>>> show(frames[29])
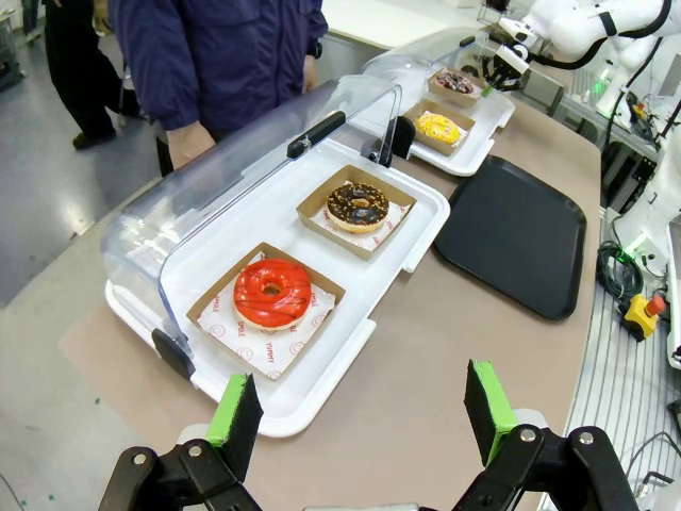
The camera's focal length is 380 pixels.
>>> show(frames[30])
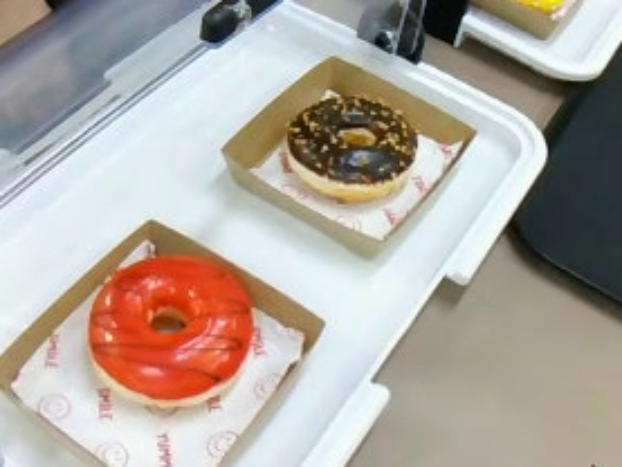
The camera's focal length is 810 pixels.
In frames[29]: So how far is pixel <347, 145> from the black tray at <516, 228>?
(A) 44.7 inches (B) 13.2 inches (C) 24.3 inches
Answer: B
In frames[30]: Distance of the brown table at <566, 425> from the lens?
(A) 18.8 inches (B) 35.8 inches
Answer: A
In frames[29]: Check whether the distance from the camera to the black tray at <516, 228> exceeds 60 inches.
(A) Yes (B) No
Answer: B
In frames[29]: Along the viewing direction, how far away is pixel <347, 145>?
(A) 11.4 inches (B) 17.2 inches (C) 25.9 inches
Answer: C
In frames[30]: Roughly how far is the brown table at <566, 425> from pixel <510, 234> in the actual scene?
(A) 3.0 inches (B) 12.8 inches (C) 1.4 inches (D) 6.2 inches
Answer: D
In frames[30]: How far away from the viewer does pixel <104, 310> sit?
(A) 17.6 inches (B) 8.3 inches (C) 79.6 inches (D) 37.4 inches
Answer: A
